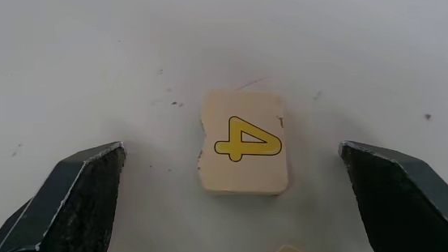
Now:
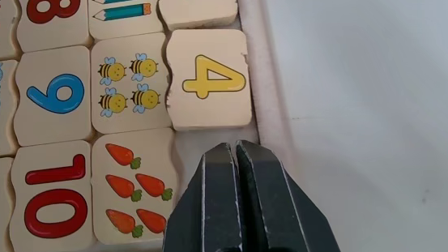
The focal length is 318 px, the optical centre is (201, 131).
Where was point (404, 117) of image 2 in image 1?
[22, 88]
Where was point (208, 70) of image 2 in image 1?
moved
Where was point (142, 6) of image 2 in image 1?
out of view
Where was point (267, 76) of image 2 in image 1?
out of view
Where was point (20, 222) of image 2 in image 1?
out of view
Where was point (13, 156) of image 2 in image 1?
out of view
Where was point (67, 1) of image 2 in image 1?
out of view
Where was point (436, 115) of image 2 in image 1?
[52, 80]
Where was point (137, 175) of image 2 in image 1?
out of view
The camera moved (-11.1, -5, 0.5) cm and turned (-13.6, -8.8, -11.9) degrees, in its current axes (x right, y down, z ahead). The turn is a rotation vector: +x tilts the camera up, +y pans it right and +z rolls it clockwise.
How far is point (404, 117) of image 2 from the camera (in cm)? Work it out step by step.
In image 1: (22, 88)
Lens distortion: small
With the camera's turn undone = (22, 88) rotated by (13.6, 8.8, 11.9) degrees = (91, -19)
Shift in x = 91 - 404 = -313 px
Pixels from centre = 91 - 201 = -110 px
Depth = (focal length * move right - pixels from centre * move ahead) / shift = (318 * (-11.1) - (-110) * 0.5) / (-313) = (-3529.8 - (-55)) / (-313) = -3474.8 / (-313) = 11.1 cm
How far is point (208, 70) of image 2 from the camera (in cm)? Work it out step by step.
In image 1: it moved, so can't triangulate
Estimated depth ≈ 11.2 cm
